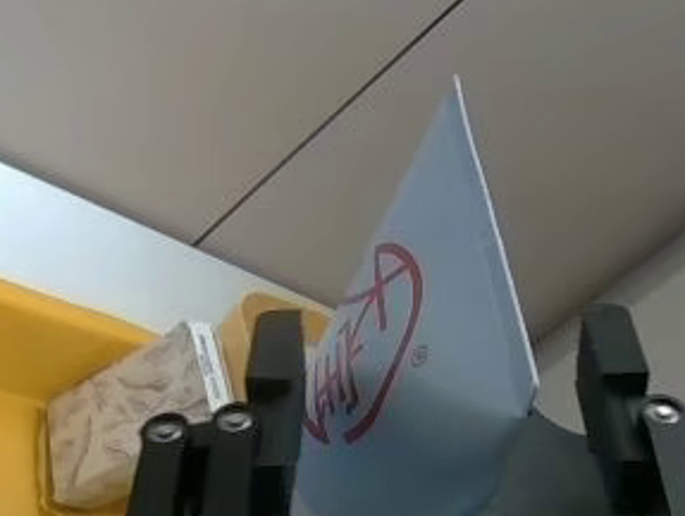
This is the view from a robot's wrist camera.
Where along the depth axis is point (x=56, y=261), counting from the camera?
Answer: About 0.709 m.
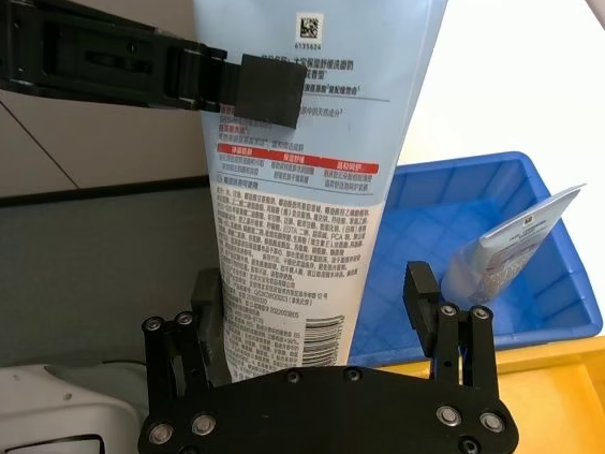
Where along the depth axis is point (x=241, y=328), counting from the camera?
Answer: About 0.167 m.
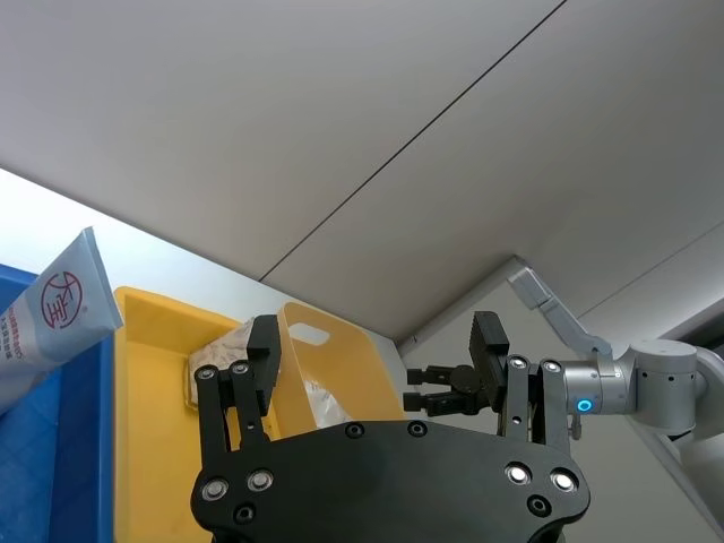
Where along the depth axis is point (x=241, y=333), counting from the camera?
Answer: About 0.582 m.
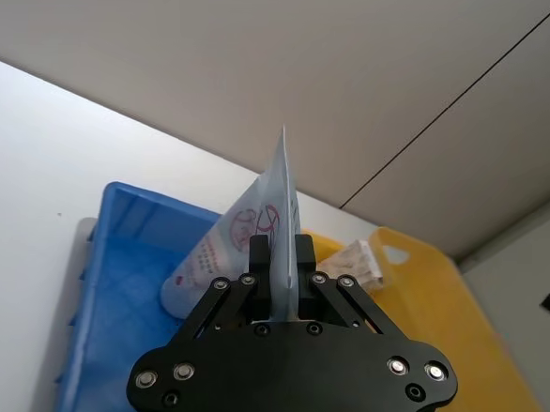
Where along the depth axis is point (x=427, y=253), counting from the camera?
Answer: About 0.607 m.
